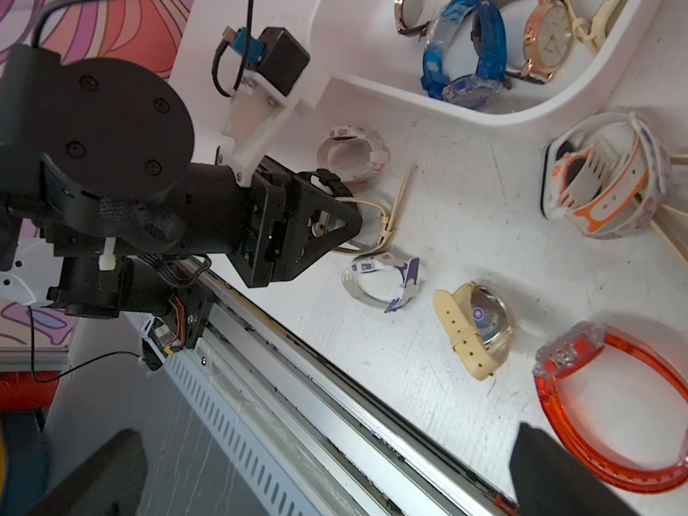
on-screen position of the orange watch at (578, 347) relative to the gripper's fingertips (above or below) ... above
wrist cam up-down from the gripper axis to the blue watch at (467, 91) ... 41 mm up
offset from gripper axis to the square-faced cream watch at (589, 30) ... 156 mm to the right, then 79 mm up
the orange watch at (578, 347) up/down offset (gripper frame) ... 56 mm down
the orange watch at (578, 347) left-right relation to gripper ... right
